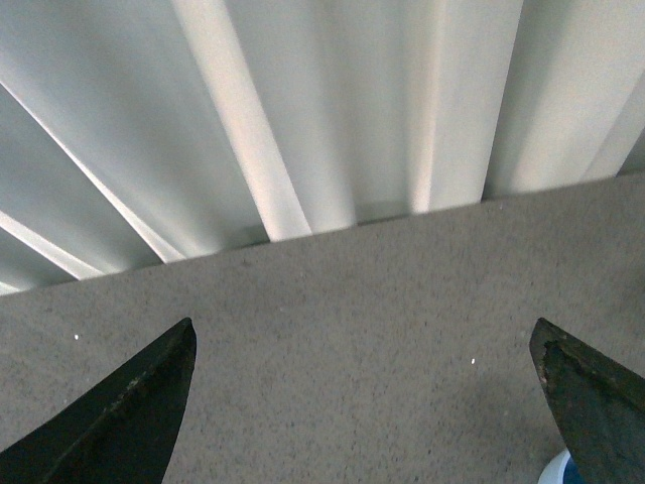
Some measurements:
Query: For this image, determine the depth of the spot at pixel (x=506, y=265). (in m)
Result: From where the picture was taken, the spot at pixel (x=506, y=265) is about 0.454 meters away.
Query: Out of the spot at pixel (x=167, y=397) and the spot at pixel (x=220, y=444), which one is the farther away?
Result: Of the spot at pixel (x=167, y=397) and the spot at pixel (x=220, y=444), the camera is farther from the spot at pixel (x=220, y=444).
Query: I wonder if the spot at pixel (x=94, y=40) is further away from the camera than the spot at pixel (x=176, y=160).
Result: nope
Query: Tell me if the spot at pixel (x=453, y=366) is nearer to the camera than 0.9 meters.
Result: yep
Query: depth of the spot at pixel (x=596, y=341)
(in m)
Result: Looking through the camera, the spot at pixel (x=596, y=341) is about 0.390 meters away.
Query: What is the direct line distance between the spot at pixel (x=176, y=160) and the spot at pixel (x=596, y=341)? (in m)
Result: The vector from the spot at pixel (x=176, y=160) to the spot at pixel (x=596, y=341) has a length of 0.460 meters.
